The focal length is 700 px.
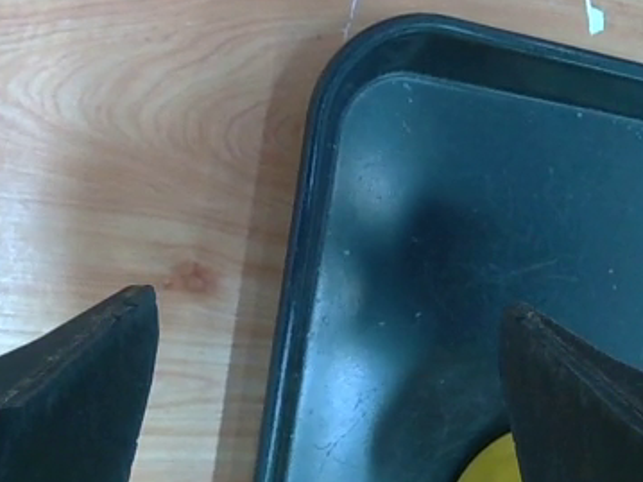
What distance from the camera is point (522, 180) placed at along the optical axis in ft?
0.83

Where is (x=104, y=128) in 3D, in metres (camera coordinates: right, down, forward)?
(-0.066, -0.034, 0.213)

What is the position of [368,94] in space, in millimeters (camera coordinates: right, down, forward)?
(16, -49, 234)

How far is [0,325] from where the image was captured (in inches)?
8.36

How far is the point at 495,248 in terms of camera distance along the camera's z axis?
0.26m

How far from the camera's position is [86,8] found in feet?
0.68

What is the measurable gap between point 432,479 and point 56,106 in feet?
0.60

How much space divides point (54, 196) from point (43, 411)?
0.13 m

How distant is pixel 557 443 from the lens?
109 millimetres

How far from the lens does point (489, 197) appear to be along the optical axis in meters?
0.25

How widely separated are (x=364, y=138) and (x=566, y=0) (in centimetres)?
9.3

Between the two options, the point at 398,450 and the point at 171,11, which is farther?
the point at 398,450

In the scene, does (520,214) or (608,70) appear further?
(520,214)

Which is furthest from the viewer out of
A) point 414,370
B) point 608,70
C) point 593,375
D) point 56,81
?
point 414,370

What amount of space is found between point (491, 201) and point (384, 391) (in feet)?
0.26

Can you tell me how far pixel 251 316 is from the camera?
233 millimetres

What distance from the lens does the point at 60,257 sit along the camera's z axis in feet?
0.70

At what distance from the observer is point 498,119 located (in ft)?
0.81

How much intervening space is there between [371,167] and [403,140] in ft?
0.05

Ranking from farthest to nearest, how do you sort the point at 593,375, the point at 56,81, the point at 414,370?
the point at 414,370 → the point at 56,81 → the point at 593,375

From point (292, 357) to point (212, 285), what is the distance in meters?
0.04

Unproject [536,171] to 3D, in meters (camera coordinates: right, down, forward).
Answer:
(0.079, -0.026, 0.255)

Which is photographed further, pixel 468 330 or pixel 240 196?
pixel 468 330
